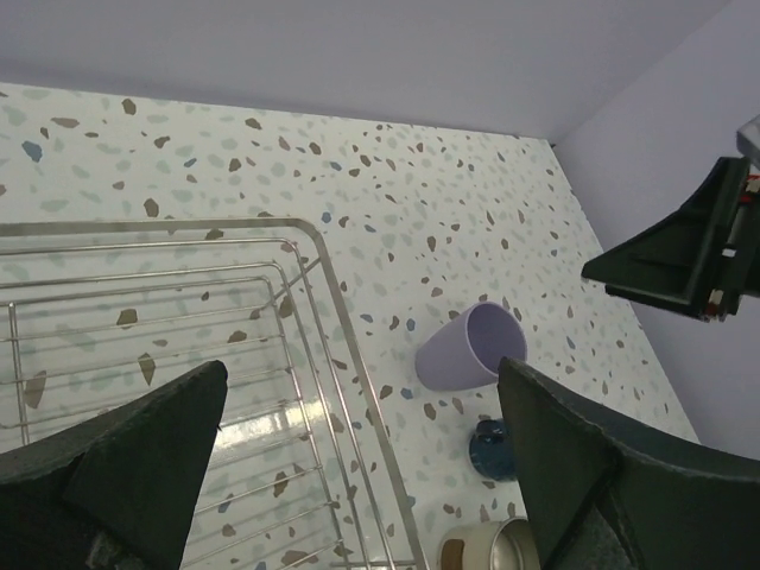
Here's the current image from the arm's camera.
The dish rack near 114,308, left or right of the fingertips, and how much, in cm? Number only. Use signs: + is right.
-21.8
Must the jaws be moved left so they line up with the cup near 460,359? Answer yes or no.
no
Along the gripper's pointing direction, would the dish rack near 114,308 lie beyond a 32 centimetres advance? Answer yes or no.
no
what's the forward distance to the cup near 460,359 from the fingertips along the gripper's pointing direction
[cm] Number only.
16.2
